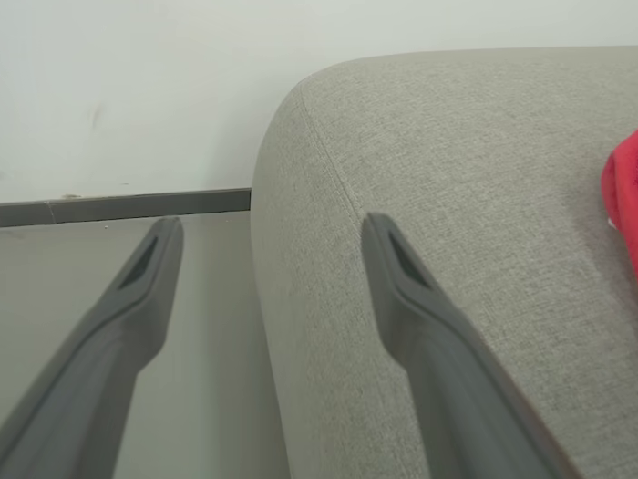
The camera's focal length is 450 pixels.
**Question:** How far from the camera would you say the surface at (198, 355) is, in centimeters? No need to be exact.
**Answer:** 60 centimeters

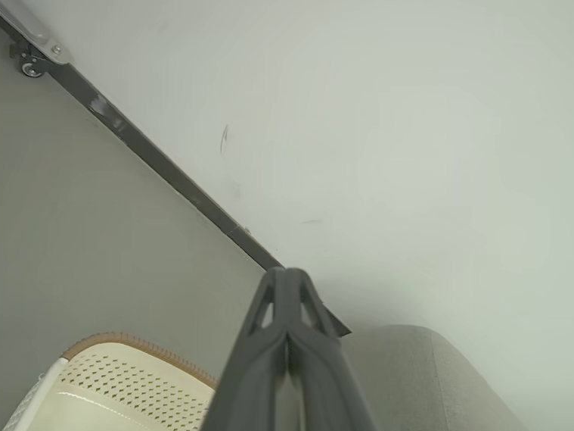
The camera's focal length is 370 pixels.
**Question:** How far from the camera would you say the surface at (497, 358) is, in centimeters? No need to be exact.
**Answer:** 105 centimeters

